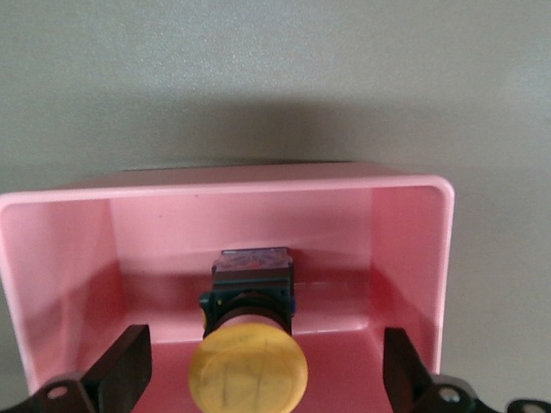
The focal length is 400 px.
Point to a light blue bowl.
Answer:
Light blue bowl not visible
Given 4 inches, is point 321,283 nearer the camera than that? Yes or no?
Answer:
No
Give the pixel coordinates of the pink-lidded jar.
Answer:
No pink-lidded jar visible
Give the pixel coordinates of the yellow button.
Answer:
248,374
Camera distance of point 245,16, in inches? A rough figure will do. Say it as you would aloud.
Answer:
Seven inches
